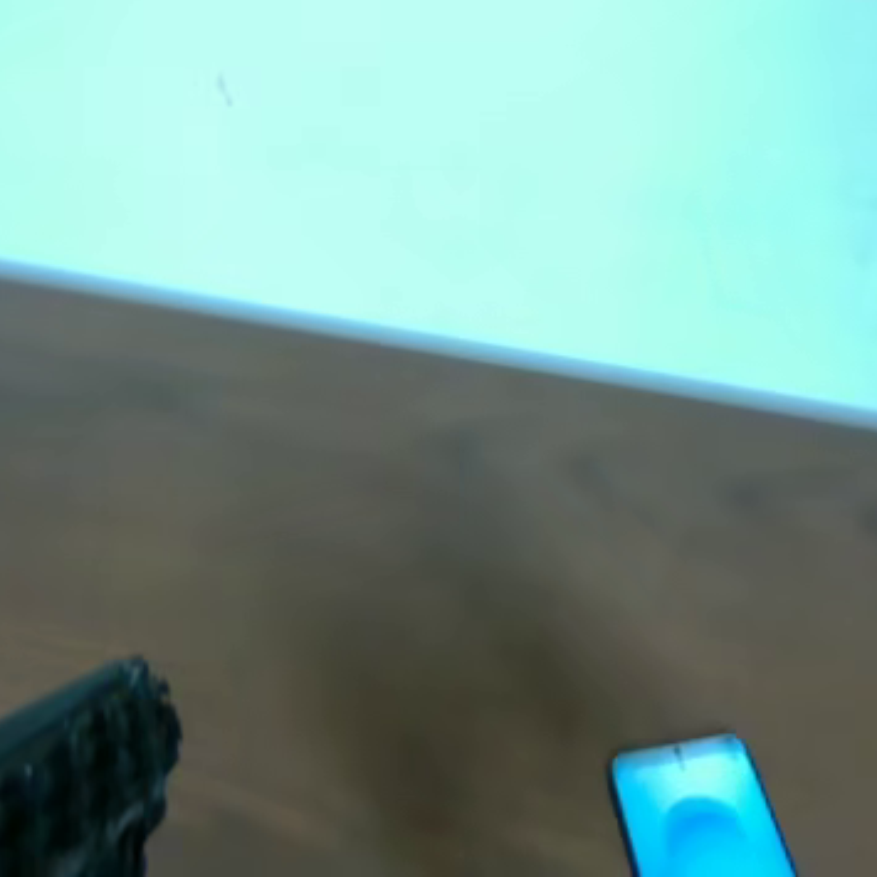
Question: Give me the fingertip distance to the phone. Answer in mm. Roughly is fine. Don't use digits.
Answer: three hundred thirty-one millimetres

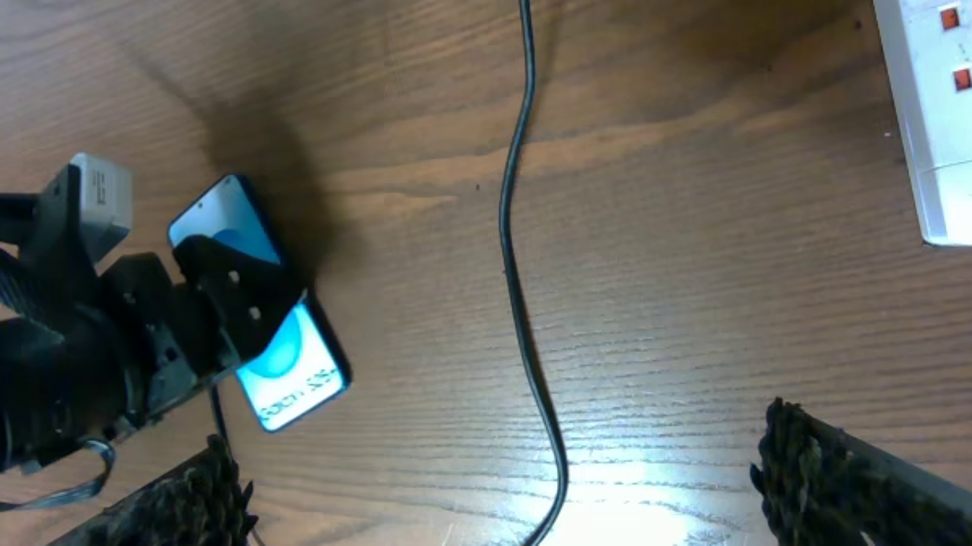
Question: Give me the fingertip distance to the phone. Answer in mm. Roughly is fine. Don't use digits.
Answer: two hundred fifty-five millimetres

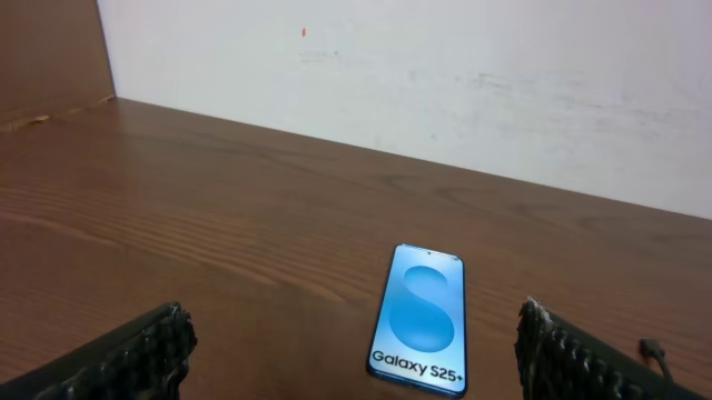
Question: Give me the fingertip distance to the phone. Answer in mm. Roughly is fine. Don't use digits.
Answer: two hundred ten millimetres

